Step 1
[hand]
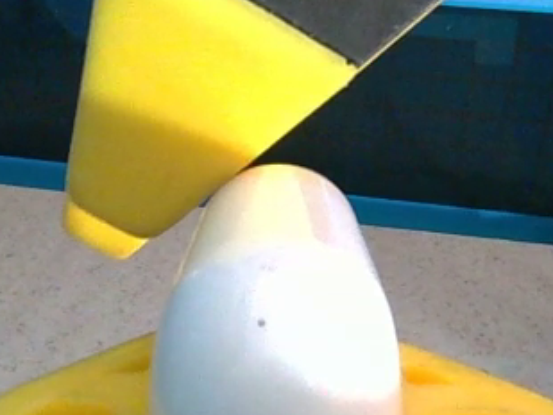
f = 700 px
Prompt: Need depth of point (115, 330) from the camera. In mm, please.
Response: 532 mm.

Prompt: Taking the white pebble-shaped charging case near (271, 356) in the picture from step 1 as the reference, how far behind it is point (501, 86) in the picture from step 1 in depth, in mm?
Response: 586 mm.

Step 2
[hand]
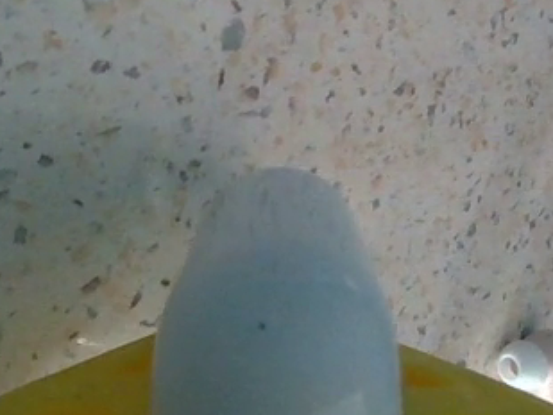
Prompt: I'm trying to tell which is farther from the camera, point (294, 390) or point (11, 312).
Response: Point (11, 312).

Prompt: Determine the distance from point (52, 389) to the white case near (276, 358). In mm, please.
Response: 33 mm.

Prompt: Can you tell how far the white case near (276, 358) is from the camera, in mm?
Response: 53 mm.

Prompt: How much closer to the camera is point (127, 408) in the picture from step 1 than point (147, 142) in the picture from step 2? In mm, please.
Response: 31 mm.

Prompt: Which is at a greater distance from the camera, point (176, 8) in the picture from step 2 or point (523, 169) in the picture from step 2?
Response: Point (523, 169) in the picture from step 2.

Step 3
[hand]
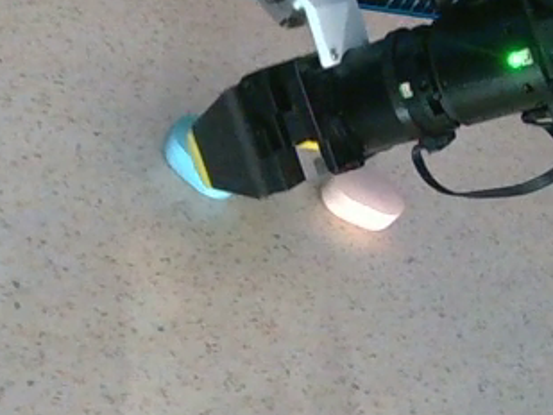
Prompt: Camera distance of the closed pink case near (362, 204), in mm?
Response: 488 mm.

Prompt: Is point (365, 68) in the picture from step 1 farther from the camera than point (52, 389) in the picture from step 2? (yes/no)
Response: Yes.

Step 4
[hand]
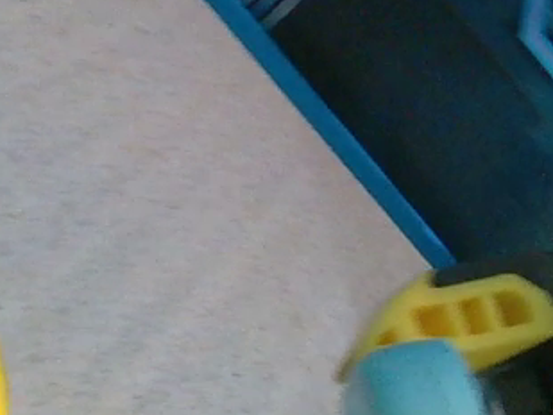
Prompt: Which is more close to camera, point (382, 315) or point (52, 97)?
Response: Point (382, 315).

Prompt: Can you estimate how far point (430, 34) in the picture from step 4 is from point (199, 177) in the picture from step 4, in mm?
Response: 287 mm.

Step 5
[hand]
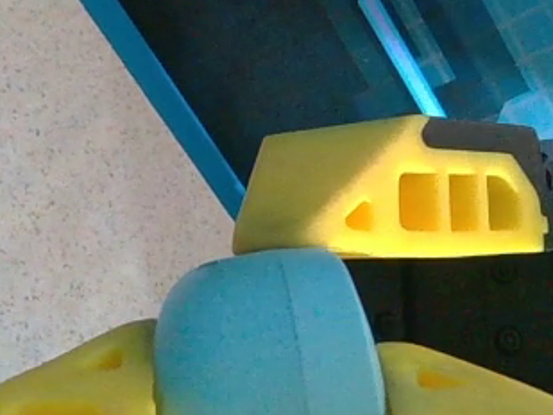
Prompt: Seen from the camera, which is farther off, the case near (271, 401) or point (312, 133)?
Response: Point (312, 133).

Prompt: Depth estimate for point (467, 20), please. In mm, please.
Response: 594 mm.

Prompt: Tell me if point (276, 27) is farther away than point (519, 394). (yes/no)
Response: Yes.

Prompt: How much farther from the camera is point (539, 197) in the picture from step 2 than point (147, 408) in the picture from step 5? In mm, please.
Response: 111 mm.

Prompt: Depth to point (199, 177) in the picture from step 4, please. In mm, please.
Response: 551 mm.

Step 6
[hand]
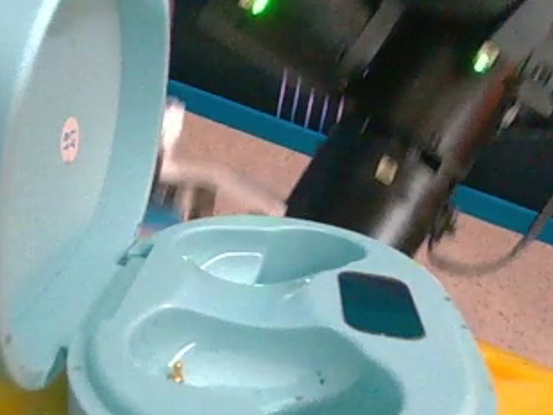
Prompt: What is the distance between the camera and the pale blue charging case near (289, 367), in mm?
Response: 64 mm.

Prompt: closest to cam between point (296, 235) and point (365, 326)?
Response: Point (365, 326).

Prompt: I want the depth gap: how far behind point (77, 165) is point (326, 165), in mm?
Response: 189 mm.

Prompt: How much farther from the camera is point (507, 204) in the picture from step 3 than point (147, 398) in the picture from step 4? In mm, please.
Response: 182 mm.

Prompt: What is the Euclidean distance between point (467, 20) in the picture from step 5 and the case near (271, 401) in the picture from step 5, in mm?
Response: 578 mm.

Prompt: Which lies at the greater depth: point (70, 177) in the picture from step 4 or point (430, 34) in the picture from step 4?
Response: Point (430, 34) in the picture from step 4.

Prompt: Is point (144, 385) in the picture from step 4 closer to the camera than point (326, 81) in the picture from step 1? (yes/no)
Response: No.

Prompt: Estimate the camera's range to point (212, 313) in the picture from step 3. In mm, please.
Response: 409 mm.

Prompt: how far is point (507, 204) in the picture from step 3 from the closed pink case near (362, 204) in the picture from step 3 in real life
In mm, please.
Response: 188 mm.

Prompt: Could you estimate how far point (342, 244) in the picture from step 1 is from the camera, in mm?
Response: 65 mm.

